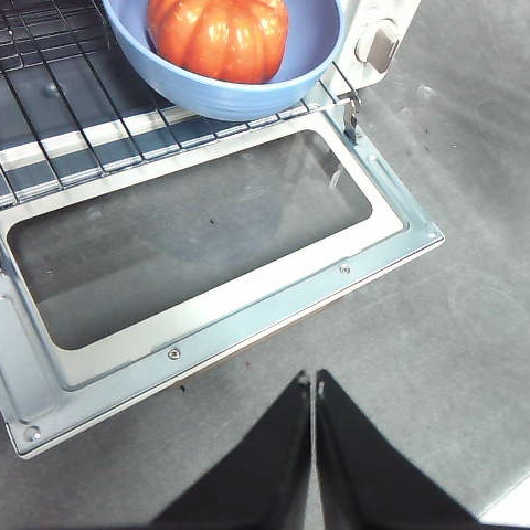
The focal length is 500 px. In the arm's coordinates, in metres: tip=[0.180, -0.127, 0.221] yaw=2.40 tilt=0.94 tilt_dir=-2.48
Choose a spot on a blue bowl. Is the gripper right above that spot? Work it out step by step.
Blue bowl: pixel (317, 21)
Going straight down, the gripper lands at: (243, 500)
Error right in the picture ≈ 0.020 m
Error up in the picture ≈ 0.277 m
Picture right, in the arm's axes = (cos(yaw), sin(yaw)) = (cos(2.40), sin(2.40)) = (-0.737, 0.675)
Picture up, in the arm's axes = (-sin(yaw), cos(yaw)) = (-0.675, -0.737)
Move = error right · picture right + error up · picture up = 0.020 · (-0.737, 0.675) + 0.277 · (-0.675, -0.737) = (-0.202, -0.191) m
Goal = tip + move = (0.180, -0.127) + (-0.202, -0.191) = (-0.022, -0.318) m
Distance to move = √((-0.202)² + (-0.191)²) = 0.278 m
Lined up (within 0.02 m)? 0.278 ≥ 0.02, so no
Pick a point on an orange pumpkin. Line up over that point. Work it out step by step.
Orange pumpkin: pixel (231, 41)
Going straight down, the gripper lands at: (243, 500)
Error right in the picture ≈ -0.034 m
Error up in the picture ≈ 0.228 m
Picture right, in the arm's axes = (cos(yaw), sin(yaw)) = (cos(2.40), sin(2.40)) = (-0.737, 0.675)
Picture up, in the arm's axes = (-sin(yaw), cos(yaw)) = (-0.675, -0.737)
Move = error right · picture right + error up · picture up = -0.034 · (-0.737, 0.675) + 0.228 · (-0.675, -0.737) = (-0.129, -0.191) m
Goal = tip + move = (0.180, -0.127) + (-0.129, -0.191) = (0.051, -0.318) m
Distance to move = √((-0.129)² + (-0.191)²) = 0.230 m
Lined up before moving (within 0.02 m)? 0.230 ≥ 0.02, so no
